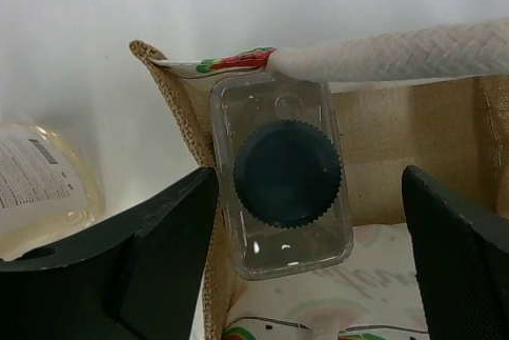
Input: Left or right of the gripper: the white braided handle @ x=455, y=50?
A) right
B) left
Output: A
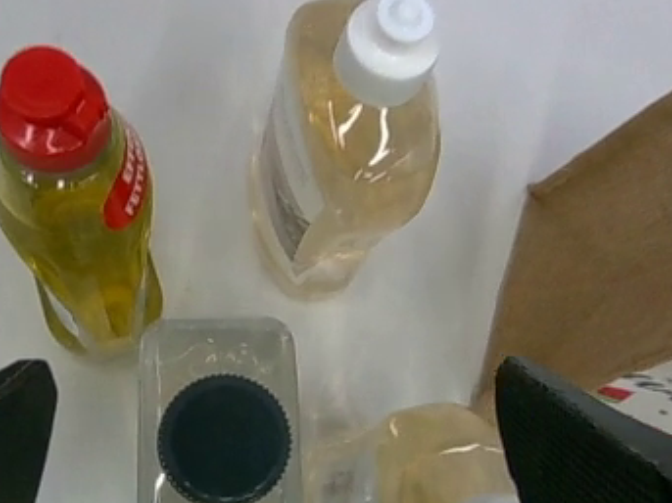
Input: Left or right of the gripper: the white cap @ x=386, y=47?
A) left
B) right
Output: B
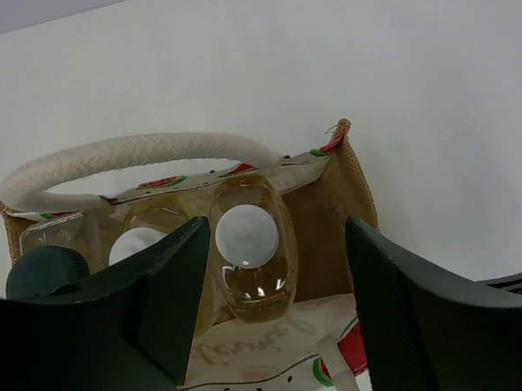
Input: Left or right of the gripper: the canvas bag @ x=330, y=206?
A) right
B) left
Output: A
